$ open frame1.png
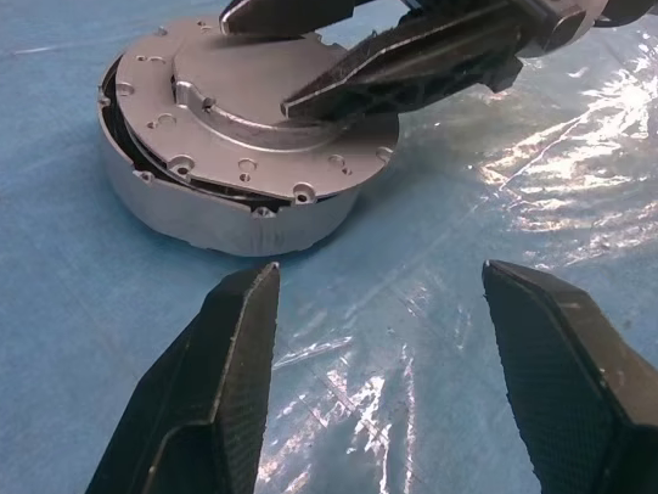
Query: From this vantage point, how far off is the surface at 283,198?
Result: approximately 131 mm
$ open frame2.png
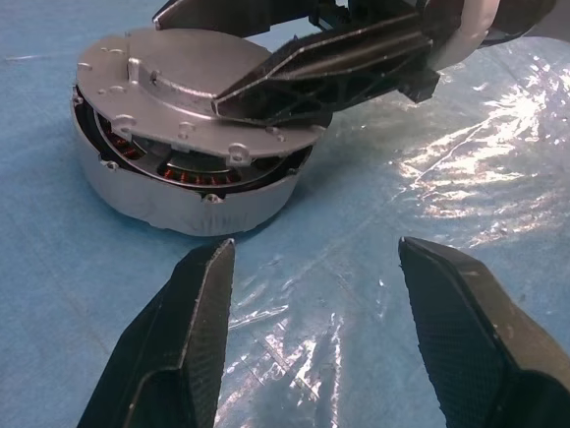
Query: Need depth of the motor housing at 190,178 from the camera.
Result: approximately 123 mm
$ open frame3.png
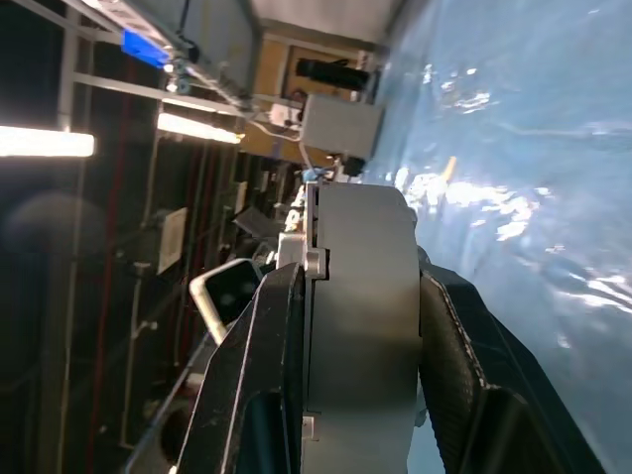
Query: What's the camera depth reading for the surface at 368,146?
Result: approximately 923 mm
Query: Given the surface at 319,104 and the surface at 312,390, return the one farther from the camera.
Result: the surface at 319,104
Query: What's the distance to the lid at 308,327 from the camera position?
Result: approximately 83 mm
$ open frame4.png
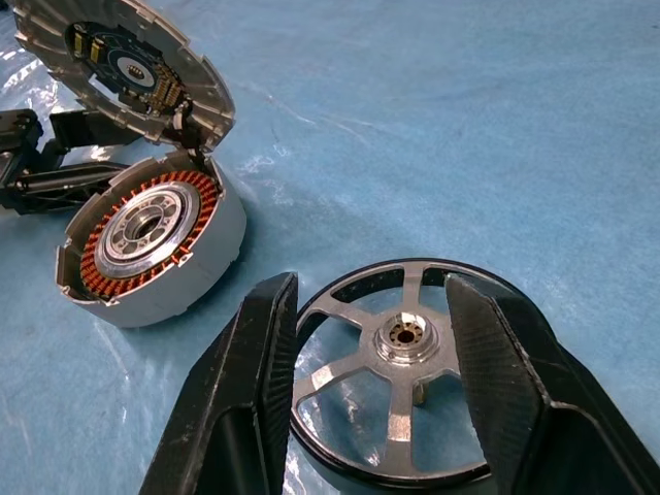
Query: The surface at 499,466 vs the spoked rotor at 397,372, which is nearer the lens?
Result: the surface at 499,466
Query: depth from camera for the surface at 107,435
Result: approximately 168 mm
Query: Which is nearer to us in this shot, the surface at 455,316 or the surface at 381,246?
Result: the surface at 455,316
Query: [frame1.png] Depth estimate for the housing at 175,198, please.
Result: approximately 131 mm
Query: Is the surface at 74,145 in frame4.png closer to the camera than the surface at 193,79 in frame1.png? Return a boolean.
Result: false
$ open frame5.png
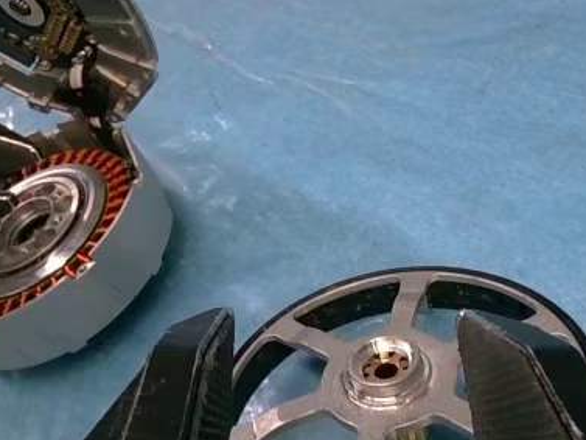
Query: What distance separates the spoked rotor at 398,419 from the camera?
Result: approximately 125 mm
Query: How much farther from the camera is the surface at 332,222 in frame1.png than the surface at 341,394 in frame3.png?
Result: 69 mm
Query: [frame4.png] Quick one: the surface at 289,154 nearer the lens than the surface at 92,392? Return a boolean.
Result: false
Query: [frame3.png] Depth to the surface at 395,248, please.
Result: approximately 89 mm
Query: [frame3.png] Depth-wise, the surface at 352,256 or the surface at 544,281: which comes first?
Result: the surface at 352,256
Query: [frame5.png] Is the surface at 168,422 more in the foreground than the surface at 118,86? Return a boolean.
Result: true
